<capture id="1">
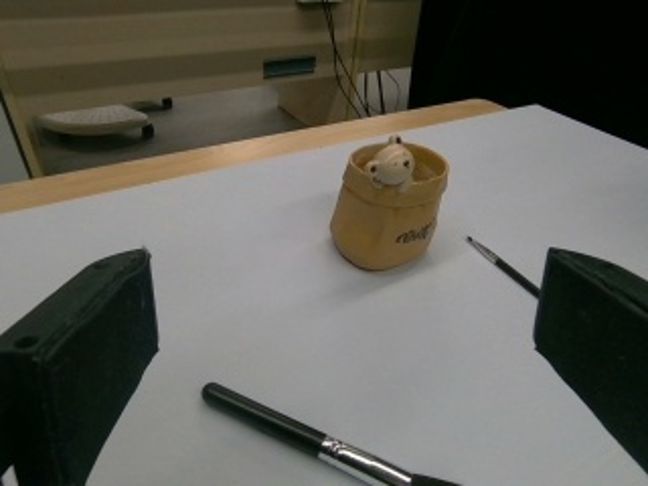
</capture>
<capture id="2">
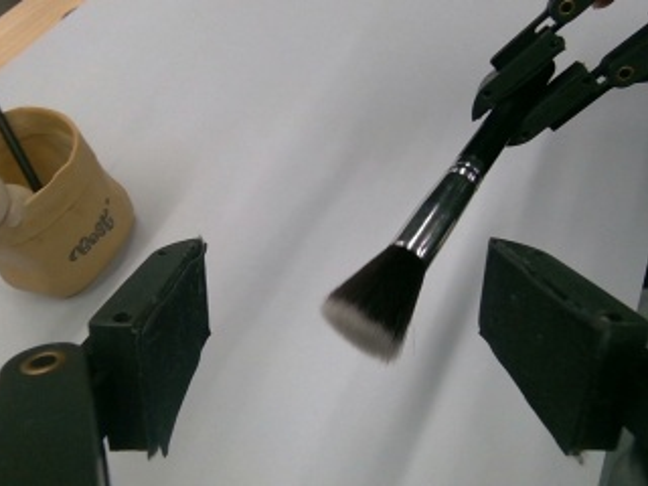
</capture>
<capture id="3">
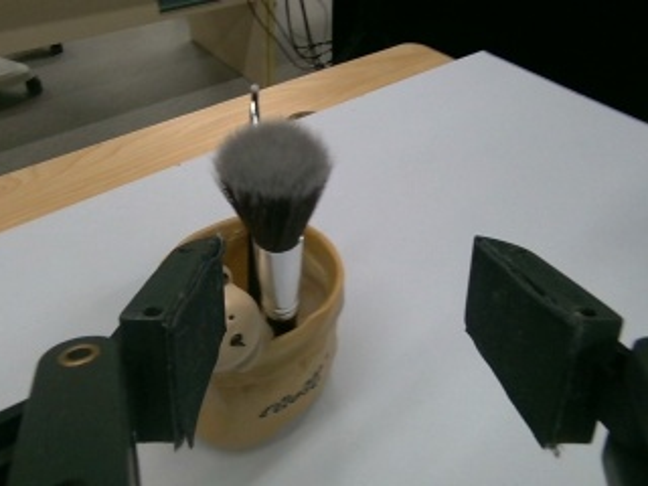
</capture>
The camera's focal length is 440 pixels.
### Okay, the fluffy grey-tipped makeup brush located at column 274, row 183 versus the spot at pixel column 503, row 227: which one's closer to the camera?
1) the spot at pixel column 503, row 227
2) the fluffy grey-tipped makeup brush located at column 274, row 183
2

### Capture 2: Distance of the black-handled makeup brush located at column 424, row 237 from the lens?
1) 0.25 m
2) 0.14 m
2

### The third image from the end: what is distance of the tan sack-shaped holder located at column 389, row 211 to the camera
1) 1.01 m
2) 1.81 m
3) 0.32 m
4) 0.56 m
3

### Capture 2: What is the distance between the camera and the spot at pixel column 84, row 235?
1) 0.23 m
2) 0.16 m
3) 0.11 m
1

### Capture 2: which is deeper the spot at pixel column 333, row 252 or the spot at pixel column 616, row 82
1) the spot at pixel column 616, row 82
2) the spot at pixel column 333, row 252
2

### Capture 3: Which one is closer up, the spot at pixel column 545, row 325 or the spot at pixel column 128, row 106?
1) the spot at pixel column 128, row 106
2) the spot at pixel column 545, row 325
2

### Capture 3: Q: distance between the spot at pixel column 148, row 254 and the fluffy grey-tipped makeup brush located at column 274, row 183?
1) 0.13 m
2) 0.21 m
2

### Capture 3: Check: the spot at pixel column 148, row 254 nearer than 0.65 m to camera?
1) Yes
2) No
1

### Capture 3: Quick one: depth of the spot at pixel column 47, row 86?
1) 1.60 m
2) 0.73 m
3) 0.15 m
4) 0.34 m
1

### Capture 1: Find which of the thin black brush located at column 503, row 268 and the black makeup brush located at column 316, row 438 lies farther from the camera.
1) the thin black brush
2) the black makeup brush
1

